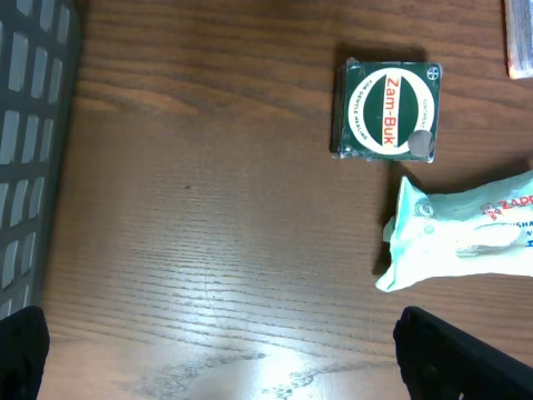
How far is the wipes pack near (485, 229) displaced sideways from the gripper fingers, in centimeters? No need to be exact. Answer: Just about 17 cm right.
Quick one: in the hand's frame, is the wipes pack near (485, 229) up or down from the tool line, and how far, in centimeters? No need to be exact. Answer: You'd move 4 cm down.
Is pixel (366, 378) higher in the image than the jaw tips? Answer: No.
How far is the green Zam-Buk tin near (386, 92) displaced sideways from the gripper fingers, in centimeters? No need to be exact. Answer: Just about 11 cm right.
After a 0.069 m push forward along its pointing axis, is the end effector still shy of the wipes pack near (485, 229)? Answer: Yes
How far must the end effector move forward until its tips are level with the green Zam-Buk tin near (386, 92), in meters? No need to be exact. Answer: Looks like 0.17 m.
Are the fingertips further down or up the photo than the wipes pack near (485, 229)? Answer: In the photo, the fingertips appear further down.
